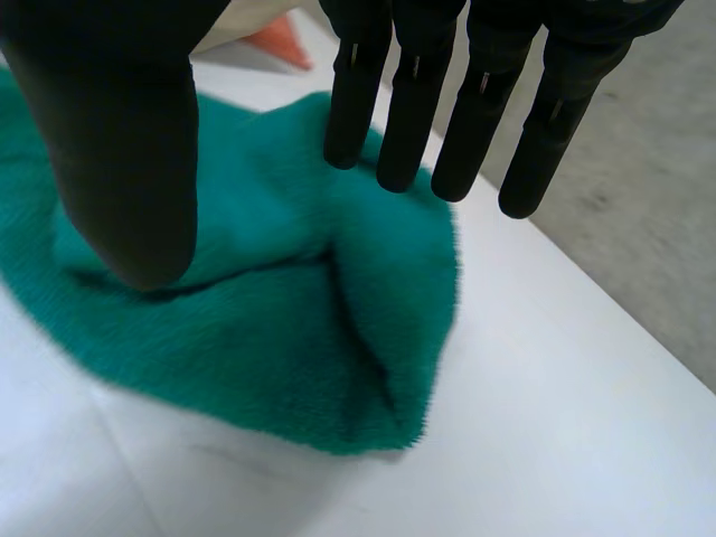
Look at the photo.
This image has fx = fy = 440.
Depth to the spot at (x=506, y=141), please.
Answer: 584 mm
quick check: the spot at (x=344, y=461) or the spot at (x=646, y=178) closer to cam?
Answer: The spot at (x=344, y=461)
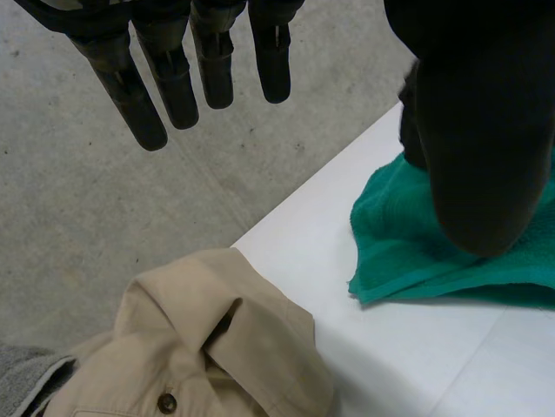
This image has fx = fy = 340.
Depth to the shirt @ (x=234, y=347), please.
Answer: 232 mm
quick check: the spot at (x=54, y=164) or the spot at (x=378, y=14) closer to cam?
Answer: The spot at (x=54, y=164)
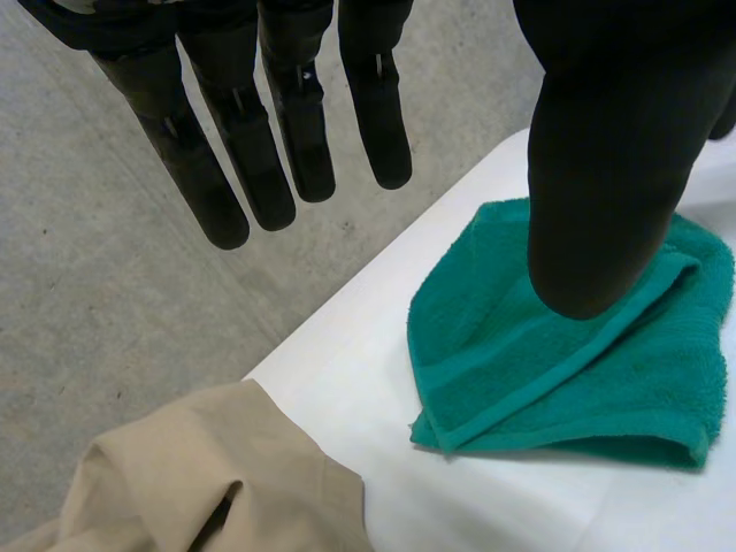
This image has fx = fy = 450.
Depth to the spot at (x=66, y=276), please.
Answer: 558 mm
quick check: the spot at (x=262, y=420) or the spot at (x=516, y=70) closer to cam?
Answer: The spot at (x=262, y=420)
